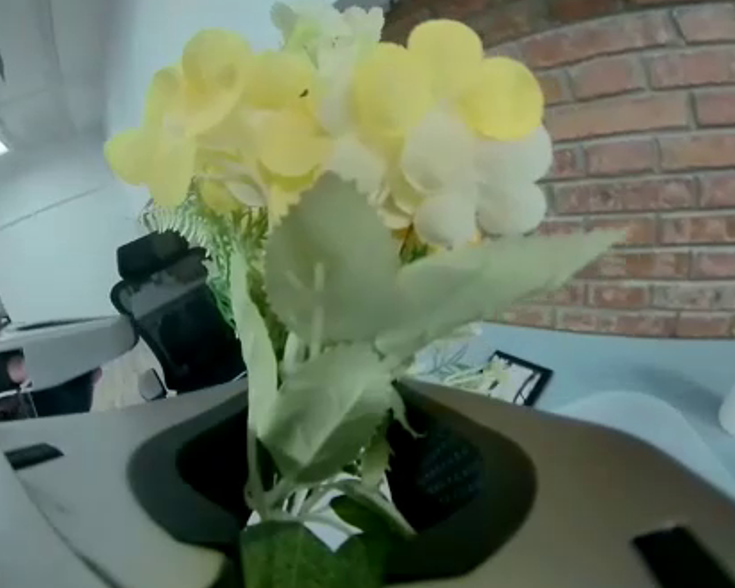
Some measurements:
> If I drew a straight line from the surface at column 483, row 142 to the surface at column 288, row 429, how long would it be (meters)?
0.11 meters or so.
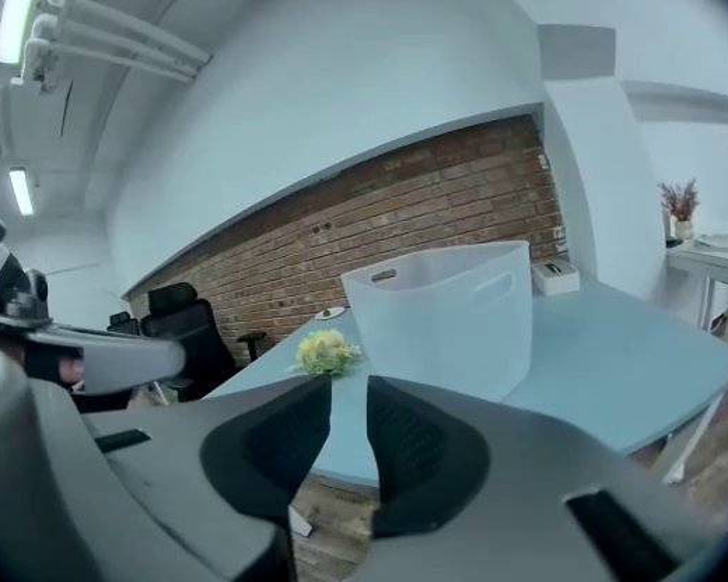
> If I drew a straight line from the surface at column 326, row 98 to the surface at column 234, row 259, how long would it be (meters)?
1.12 meters or so.
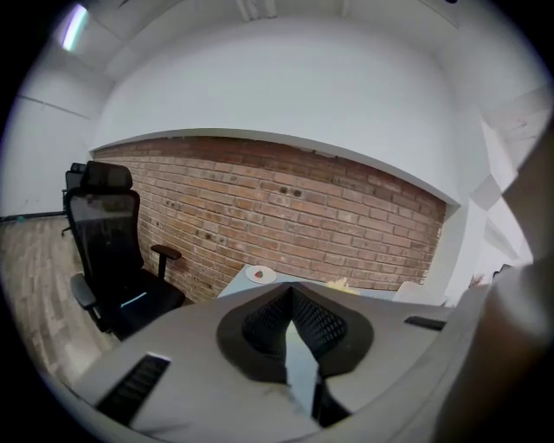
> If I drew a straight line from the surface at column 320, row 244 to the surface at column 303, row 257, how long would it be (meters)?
0.11 meters or so.
